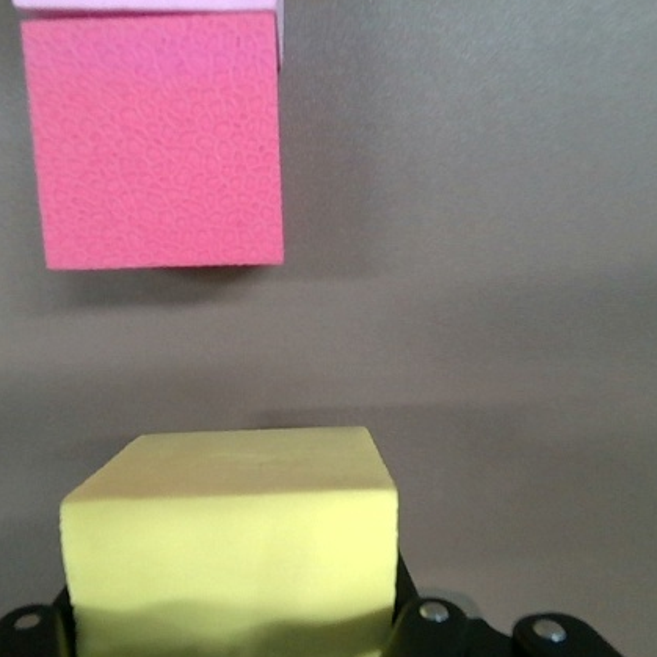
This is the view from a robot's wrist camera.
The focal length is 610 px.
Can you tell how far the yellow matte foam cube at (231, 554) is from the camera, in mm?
About 106 millimetres.
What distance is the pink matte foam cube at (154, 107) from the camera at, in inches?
About 5.8 inches from the camera.
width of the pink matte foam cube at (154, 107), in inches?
About 2.4 inches, judging by the image.
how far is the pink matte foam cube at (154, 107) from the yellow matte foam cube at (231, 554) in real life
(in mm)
Around 105 millimetres.
